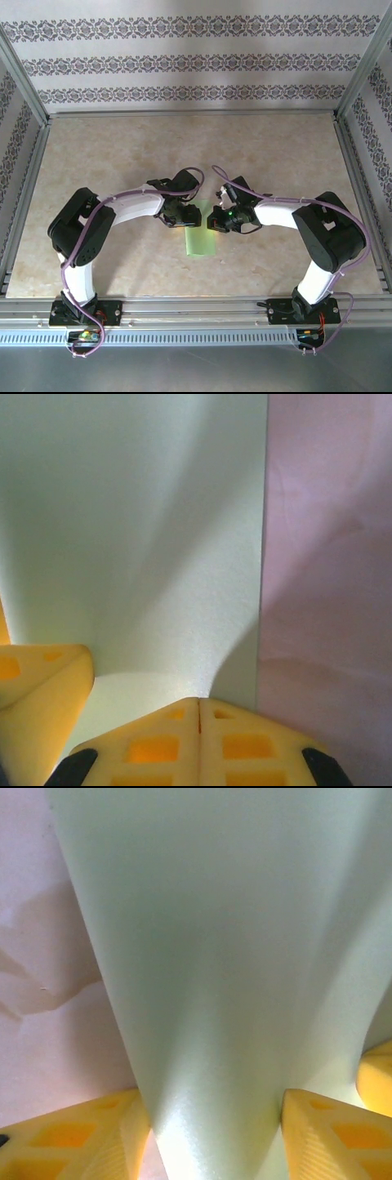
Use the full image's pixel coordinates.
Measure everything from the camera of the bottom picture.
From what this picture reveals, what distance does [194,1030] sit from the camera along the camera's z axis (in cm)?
8.7

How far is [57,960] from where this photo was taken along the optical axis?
75 millimetres

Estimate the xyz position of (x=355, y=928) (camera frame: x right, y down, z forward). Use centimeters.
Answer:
(4.7, -1.6, 9.3)

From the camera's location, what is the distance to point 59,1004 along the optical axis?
7.9 cm

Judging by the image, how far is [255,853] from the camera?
0.08 metres

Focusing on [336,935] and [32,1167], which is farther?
[336,935]

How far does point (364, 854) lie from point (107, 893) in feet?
0.23

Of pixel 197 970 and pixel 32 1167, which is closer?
pixel 32 1167

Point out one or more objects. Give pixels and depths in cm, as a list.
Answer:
- mottled bench [11, 992]: 7.5 cm

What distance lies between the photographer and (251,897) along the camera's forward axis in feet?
0.26

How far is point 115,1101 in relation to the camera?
3.22 inches

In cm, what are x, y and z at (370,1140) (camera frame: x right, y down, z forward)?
(3.9, 3.5, 6.9)

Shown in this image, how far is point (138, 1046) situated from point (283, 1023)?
1.68 inches

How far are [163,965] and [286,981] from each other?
3.6cm

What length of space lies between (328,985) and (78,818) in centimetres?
7.8

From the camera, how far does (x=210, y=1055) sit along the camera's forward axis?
3.54 inches

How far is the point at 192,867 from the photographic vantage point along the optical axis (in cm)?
7.5
